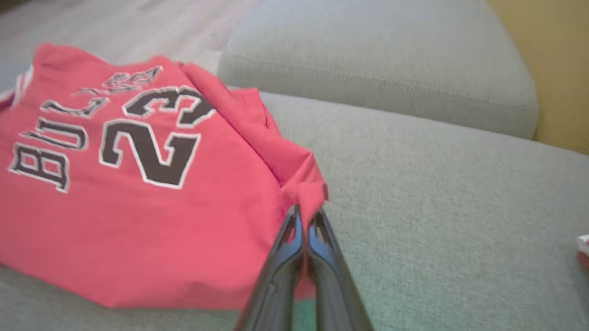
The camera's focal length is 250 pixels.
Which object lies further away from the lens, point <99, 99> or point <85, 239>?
Probably point <99, 99>.

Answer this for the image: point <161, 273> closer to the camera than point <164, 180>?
Yes

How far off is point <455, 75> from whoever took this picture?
Its depth is about 15.7 in.

